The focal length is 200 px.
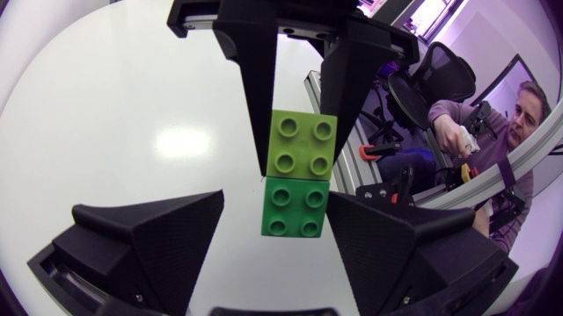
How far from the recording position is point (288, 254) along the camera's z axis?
24.6cm

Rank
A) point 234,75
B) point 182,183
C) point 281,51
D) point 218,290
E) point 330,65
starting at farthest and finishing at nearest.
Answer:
point 281,51 → point 234,75 → point 182,183 → point 218,290 → point 330,65

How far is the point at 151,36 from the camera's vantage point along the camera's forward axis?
0.383 m

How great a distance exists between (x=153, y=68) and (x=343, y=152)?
0.400 meters

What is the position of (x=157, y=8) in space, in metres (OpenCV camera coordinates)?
(-0.372, -0.439, 0.462)

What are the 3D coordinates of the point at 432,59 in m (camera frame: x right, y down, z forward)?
(1.368, -0.713, 1.180)

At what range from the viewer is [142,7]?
17.58 inches

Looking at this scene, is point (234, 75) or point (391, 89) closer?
point (234, 75)

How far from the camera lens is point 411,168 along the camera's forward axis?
310 millimetres

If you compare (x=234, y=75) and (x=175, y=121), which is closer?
(x=175, y=121)

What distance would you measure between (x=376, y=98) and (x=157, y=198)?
230.4 centimetres

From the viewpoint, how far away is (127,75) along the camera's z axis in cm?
30.4

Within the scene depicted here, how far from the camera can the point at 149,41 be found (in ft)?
1.212

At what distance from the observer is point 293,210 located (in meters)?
0.093

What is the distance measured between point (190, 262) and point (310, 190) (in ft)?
0.216

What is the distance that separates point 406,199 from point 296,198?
31.9 centimetres

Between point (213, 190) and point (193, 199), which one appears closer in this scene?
point (193, 199)

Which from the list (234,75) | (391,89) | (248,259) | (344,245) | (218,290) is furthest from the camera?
(391,89)

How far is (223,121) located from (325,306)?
0.340 m

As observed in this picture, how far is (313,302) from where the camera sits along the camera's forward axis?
0.701 feet

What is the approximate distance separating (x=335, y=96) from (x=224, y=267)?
0.232 metres

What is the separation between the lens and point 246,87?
8.9 cm

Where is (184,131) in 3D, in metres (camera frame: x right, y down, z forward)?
(-0.137, -0.018, 0.291)
